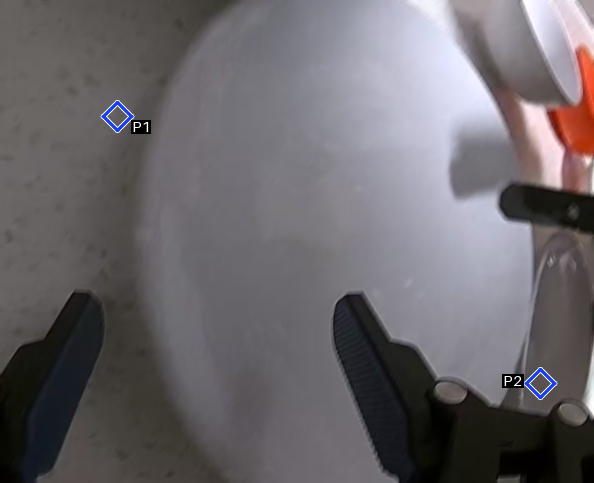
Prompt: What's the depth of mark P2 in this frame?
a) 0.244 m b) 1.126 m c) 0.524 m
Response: a

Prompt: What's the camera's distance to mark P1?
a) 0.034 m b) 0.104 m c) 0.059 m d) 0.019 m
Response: b

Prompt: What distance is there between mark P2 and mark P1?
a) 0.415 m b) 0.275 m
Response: b

